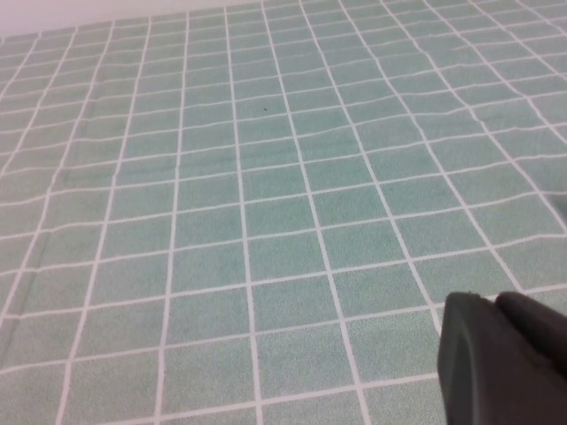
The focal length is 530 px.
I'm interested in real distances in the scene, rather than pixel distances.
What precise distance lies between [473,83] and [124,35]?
432mm

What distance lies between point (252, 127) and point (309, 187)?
103 mm

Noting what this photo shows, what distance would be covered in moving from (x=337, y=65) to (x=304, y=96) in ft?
0.221

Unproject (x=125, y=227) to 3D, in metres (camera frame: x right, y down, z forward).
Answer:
(-0.106, 0.006, 0.368)

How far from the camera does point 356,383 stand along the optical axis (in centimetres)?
25.4

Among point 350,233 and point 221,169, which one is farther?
point 221,169

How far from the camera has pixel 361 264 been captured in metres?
0.314

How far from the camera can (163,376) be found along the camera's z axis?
27.0 cm

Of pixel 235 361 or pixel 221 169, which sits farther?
pixel 221 169

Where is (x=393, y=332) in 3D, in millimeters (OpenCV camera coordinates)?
(58, 58, 273)

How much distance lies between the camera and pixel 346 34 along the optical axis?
588mm

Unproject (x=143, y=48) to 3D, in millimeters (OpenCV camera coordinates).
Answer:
(-161, -202, 633)

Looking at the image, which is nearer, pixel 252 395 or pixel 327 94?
pixel 252 395

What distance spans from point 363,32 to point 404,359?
1.407 feet

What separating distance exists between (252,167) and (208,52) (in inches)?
9.77

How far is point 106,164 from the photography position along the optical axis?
0.437 metres

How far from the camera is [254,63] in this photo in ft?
1.842

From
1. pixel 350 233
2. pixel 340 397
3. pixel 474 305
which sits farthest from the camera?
pixel 350 233

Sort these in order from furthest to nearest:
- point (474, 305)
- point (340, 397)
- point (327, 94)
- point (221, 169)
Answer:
point (327, 94), point (221, 169), point (340, 397), point (474, 305)

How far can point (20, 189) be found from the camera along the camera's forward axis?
0.421 m

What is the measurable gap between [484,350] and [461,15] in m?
0.601

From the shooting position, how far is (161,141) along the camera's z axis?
456 mm

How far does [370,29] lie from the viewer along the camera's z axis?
591 mm
